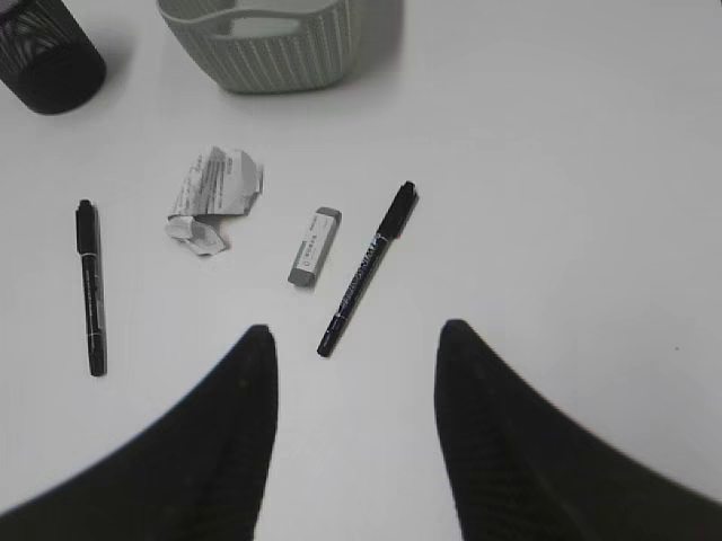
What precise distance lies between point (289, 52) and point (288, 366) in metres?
0.222

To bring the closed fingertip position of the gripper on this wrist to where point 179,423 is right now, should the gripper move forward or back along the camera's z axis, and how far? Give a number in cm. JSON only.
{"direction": "back", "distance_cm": 4.0}

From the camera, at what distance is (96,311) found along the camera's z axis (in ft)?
1.242

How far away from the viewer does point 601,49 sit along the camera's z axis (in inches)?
17.21

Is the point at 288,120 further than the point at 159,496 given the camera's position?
Yes

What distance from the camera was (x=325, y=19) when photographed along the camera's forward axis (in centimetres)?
37.8

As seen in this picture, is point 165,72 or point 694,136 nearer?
point 694,136

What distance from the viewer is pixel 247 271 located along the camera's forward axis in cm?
38.6

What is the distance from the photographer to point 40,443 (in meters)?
0.351

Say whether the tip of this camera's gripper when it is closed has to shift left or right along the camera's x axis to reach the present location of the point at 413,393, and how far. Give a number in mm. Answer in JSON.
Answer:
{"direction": "right", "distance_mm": 32}

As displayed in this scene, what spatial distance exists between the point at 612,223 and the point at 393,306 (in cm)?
15.6

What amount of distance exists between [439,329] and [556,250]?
0.095 metres

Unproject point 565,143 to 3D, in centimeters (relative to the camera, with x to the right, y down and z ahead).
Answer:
(14.7, -7.7, 40.3)

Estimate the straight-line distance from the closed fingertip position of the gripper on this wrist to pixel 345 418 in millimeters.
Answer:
228

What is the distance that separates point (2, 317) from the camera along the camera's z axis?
393 mm

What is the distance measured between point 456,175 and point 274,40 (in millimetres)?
159

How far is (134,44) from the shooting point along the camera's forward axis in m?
0.501

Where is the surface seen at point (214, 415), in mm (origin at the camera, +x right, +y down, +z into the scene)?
(-22, 25, 83)

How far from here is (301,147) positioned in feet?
1.407

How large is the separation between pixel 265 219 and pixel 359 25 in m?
0.162

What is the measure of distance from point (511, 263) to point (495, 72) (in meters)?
0.166

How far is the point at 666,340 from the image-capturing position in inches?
13.14

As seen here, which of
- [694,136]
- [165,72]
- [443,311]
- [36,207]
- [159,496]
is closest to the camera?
[159,496]

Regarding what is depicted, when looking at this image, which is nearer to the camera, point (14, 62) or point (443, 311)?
point (443, 311)

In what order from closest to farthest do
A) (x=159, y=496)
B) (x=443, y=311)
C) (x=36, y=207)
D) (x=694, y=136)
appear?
(x=159, y=496) < (x=443, y=311) < (x=694, y=136) < (x=36, y=207)

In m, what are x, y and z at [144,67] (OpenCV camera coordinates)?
(-0.190, -0.160, 0.486)

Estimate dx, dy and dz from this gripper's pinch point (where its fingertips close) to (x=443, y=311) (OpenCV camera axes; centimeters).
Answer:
(5.3, 1.4, 23.6)
